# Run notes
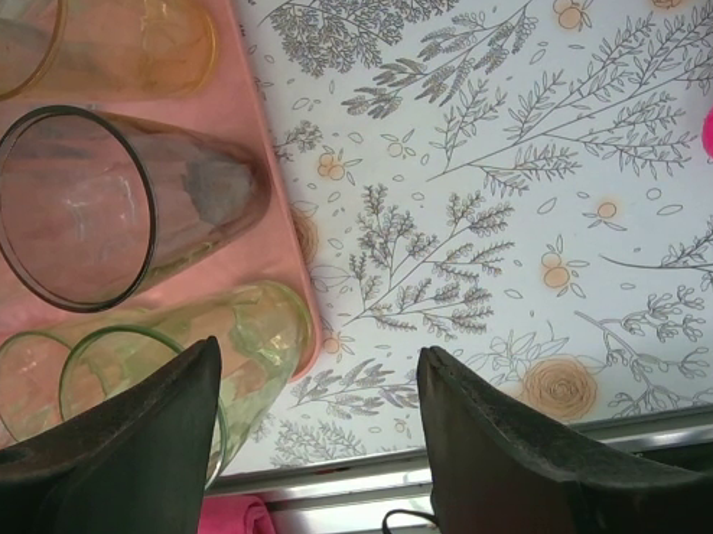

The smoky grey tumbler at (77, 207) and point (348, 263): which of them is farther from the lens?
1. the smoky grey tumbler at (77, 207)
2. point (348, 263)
2
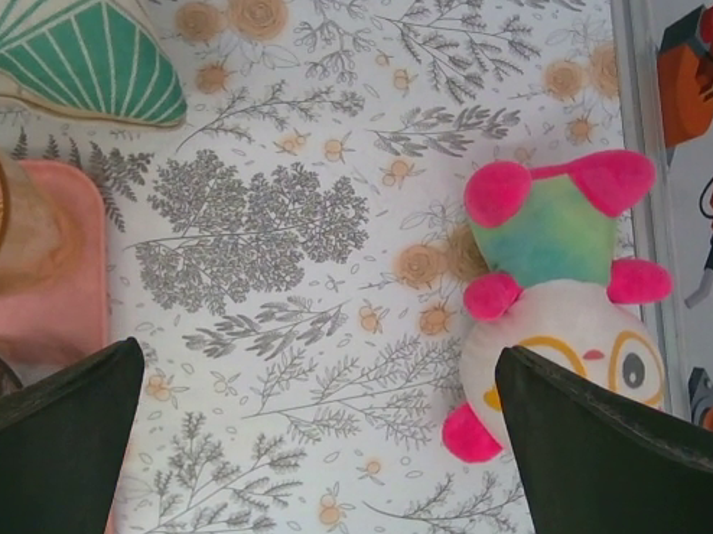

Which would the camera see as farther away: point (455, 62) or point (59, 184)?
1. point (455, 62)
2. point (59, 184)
1
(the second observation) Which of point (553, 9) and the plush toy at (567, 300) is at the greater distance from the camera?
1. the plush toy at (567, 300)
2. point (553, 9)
2
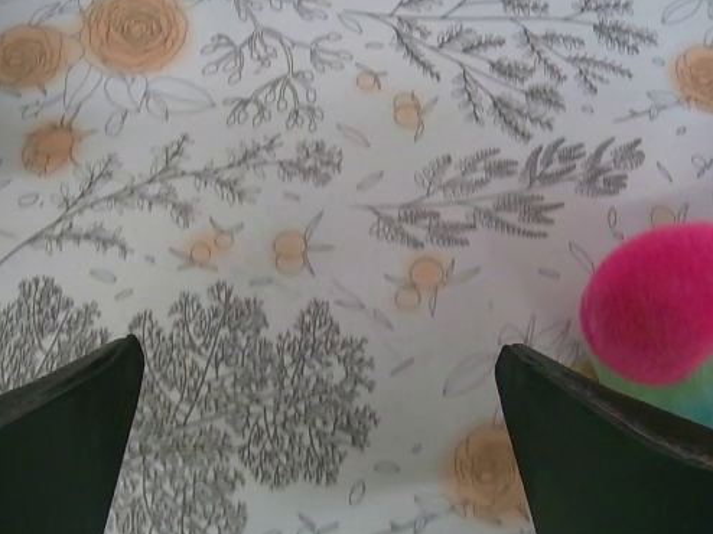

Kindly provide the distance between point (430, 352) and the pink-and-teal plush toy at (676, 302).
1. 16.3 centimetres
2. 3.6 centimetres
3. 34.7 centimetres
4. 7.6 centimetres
4
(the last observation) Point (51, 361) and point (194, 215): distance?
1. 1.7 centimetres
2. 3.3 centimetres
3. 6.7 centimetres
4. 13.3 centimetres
3
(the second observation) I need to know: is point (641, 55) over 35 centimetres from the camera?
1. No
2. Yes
2
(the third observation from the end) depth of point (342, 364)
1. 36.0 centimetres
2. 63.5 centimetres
1
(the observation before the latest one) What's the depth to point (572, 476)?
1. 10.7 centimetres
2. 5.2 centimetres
1
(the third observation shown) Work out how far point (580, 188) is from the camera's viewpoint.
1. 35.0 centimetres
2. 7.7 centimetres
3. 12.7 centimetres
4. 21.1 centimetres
4
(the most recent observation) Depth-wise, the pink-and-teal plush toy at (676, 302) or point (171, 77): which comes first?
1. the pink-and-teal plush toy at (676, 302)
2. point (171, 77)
1
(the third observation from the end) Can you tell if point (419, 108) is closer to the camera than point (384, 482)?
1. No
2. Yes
2
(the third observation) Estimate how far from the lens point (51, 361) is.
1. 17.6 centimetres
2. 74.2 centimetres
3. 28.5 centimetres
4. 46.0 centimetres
1
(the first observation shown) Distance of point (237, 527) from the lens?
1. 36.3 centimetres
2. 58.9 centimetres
1
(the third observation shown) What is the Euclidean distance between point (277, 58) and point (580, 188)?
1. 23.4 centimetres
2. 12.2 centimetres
2
